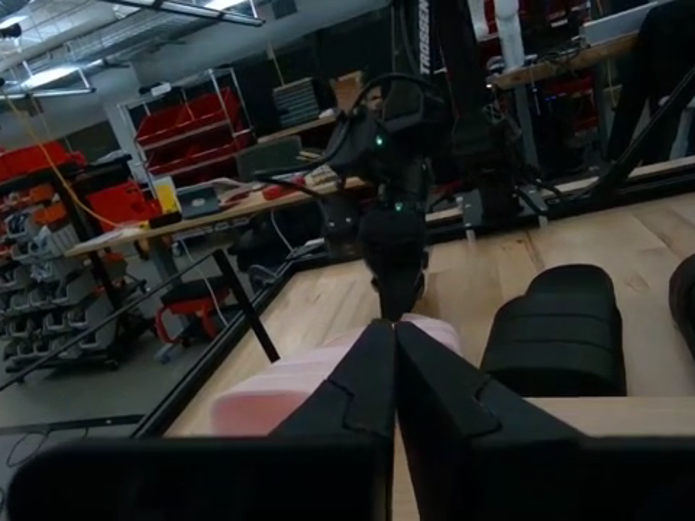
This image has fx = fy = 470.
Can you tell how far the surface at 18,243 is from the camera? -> That's 10ft.
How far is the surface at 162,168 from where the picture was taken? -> Around 17ft.
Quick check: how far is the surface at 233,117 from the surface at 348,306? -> Looks like 16ft.
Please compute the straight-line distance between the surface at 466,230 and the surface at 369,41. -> ~16ft
